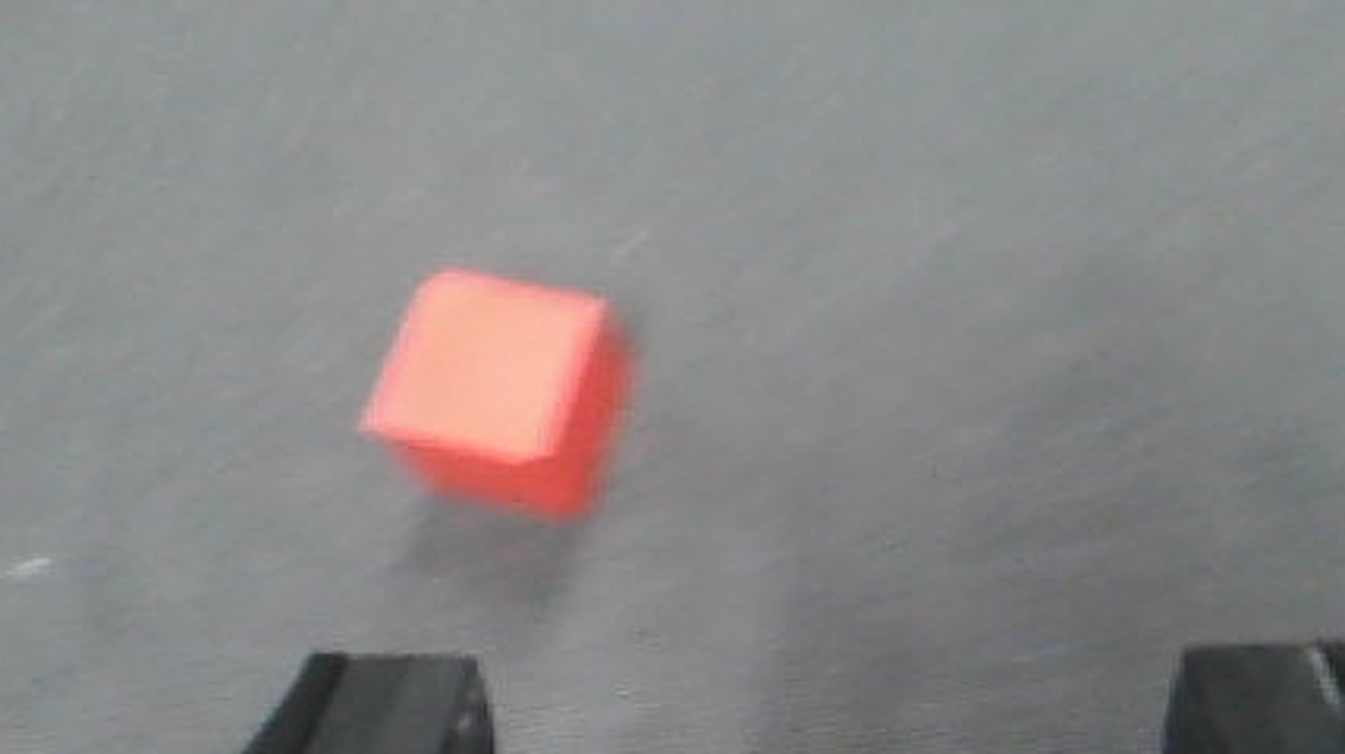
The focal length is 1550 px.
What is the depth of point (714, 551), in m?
0.323
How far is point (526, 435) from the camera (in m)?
0.300
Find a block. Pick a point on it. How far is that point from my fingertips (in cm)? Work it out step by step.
Where the fingertips would meet: pixel (810, 713), depth ~ 12.0 cm
Block: pixel (498, 391), depth ~ 30.5 cm
Ahead = object depth - fingertip depth = 30.5 - 12.0 = 18.5 cm
Right of the fingertips ~ -6.1 cm
Down from the fingertips ~ -1.7 cm
Total distance = sqrt(ahead**2 + right**2 + down**2) = sqrt(18.5**2 + (-6.1)**2 + (-1.7)**2) = 19.6 cm
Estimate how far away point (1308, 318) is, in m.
0.337
